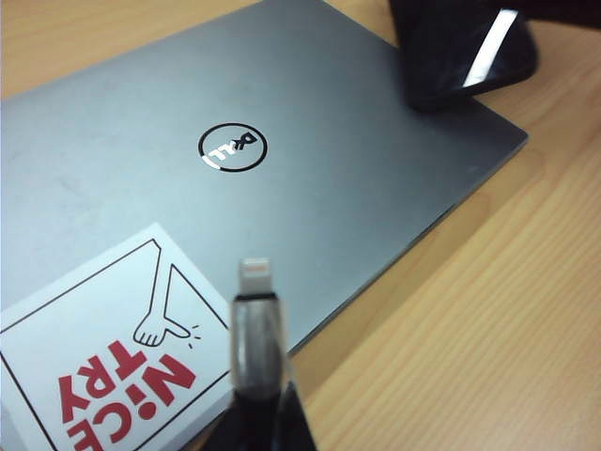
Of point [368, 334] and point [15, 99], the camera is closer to point [368, 334].
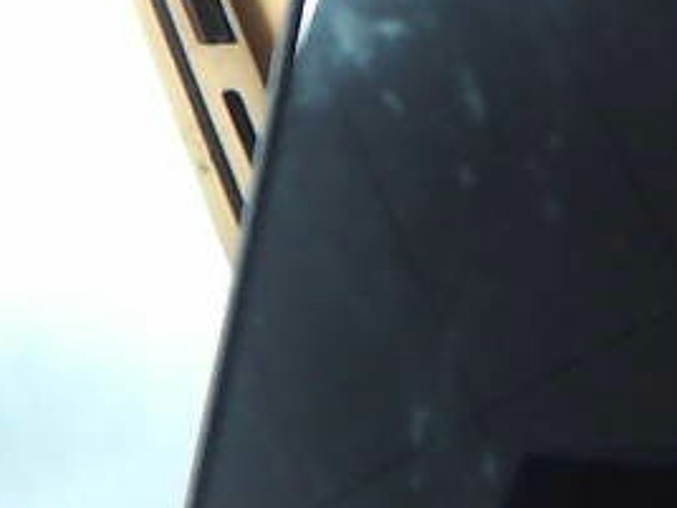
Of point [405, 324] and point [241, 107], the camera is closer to point [405, 324].
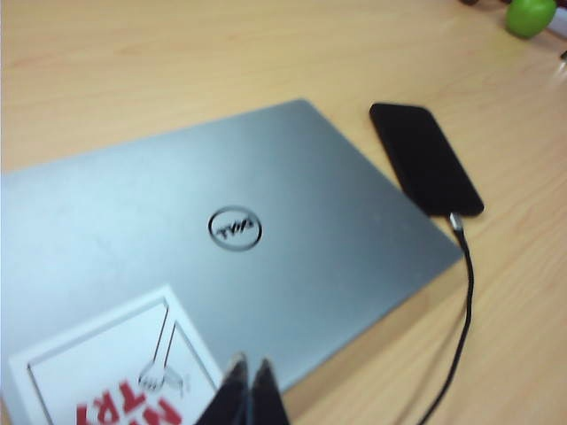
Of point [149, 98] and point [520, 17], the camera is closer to point [149, 98].
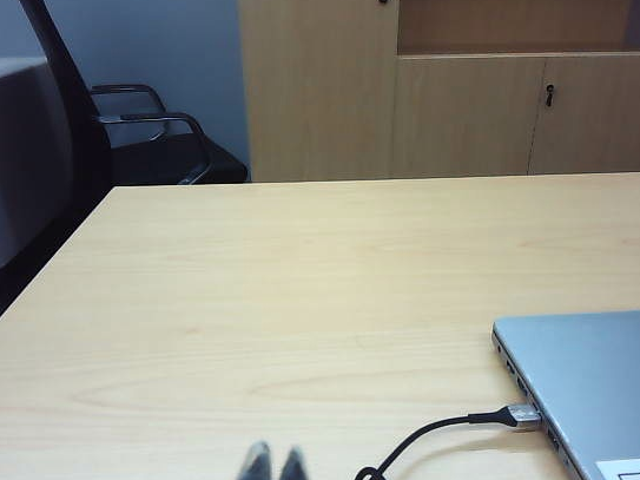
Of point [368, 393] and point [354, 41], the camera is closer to point [368, 393].
